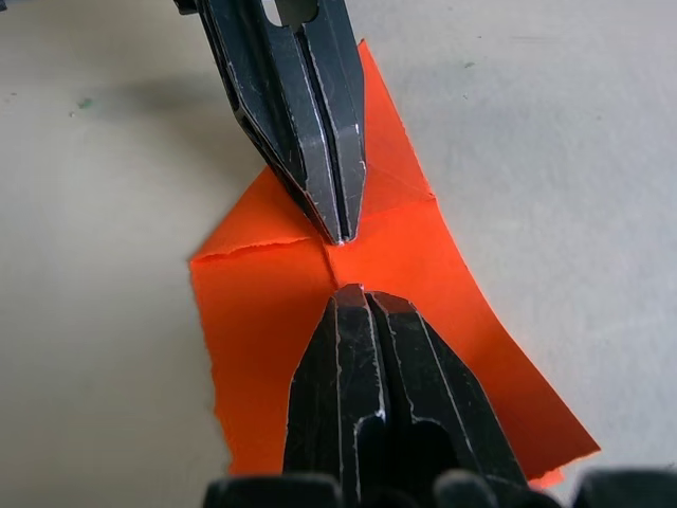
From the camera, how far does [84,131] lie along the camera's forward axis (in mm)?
119

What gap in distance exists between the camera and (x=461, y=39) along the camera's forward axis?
153 millimetres

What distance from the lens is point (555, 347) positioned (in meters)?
0.106

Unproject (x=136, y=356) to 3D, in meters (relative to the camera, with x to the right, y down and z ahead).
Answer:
(-0.047, 0.025, 0.095)

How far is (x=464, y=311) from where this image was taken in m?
0.109

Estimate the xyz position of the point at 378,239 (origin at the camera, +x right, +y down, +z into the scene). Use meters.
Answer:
(0.011, -0.003, 0.116)

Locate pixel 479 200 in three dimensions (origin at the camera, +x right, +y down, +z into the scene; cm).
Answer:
(4.2, -1.5, 12.3)

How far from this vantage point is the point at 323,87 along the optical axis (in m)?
0.099

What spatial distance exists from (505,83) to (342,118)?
0.077 meters

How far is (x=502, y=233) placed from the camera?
0.391 feet

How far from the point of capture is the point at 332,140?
0.338 ft

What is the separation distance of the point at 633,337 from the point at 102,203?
14.8cm

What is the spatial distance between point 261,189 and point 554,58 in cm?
12.2

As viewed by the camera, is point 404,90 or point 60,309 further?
point 404,90

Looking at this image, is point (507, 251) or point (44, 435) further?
point (507, 251)

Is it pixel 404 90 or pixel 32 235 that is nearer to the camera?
pixel 32 235

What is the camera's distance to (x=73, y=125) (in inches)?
4.71

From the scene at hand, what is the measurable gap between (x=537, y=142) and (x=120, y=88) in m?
0.133

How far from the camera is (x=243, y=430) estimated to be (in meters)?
0.092

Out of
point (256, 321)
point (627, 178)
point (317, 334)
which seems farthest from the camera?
point (627, 178)

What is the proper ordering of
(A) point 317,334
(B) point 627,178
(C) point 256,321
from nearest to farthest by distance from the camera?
(A) point 317,334 < (C) point 256,321 < (B) point 627,178

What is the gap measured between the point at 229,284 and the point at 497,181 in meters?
0.085

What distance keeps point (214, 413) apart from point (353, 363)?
0.147 ft
